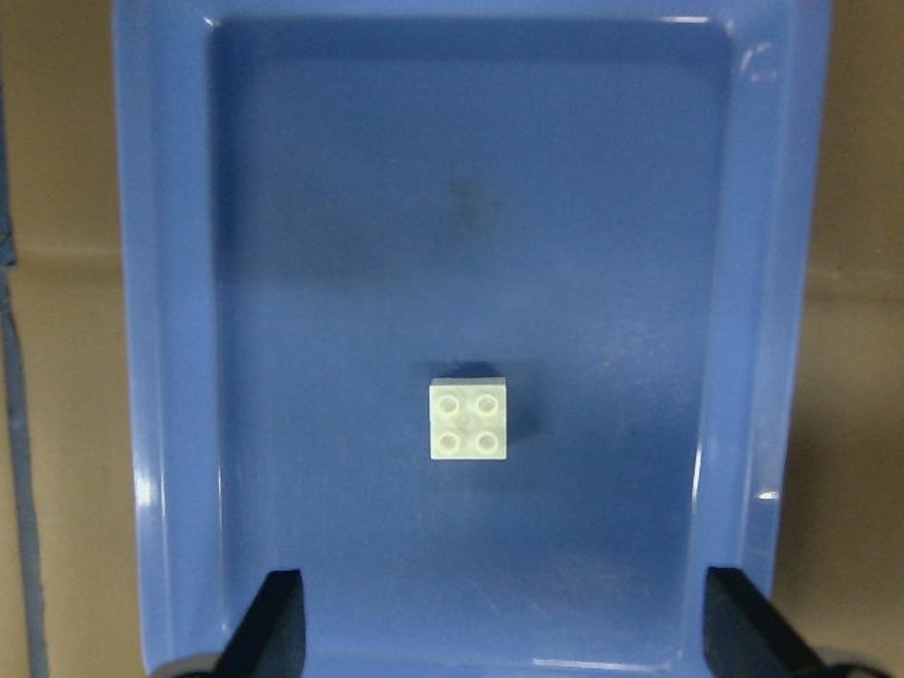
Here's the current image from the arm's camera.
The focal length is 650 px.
Looking at the picture, what's the actual width of the white block in inches?
1.2 in
The white block near (466, 406) and the blue tray near (384, 197): distance in inches?
3.7 in
